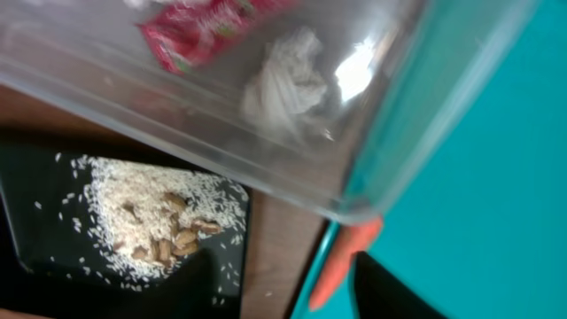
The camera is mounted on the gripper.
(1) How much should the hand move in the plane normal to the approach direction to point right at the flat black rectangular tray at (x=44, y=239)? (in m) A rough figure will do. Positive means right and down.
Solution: (-0.25, 0.13)
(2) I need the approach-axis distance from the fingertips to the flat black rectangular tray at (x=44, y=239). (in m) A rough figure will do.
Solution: 0.16
